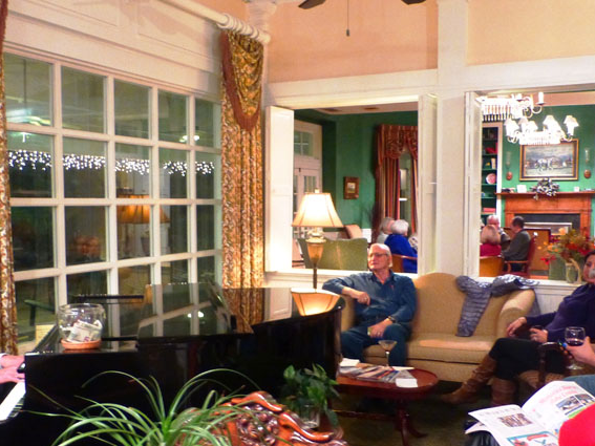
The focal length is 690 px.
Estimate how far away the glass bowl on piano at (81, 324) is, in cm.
266.4
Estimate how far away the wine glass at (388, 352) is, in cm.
442.2
